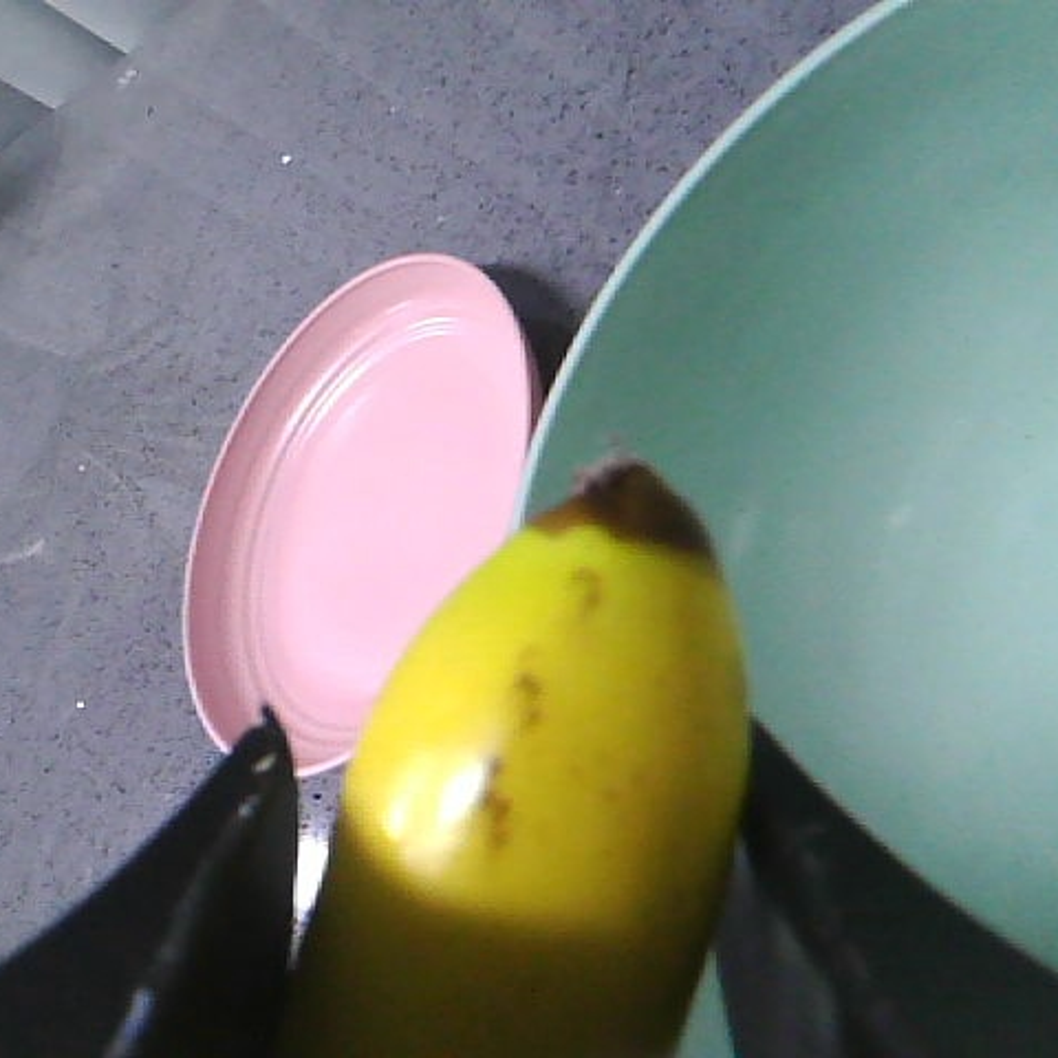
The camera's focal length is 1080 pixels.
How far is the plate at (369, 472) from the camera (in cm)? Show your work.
Actual size: about 19.8 cm
Edges: (198, 715), (499, 291)
Apparent size = sqrt((499 - 198)^2 + (715 - 291)^2) = 520 px
Distance = focal length * actual size / apparent size = 1080 * 19.8 / 520 = 41.1 cm
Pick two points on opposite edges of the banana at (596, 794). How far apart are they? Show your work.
Actual size: about 3.3 cm
Edges: (364, 733), (735, 831)
Apparent size = sqrt((735 - 364)^2 + (831 - 733)^2) = 384 px
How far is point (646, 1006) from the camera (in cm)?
8.5
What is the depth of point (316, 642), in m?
0.41
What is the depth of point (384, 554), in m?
0.39
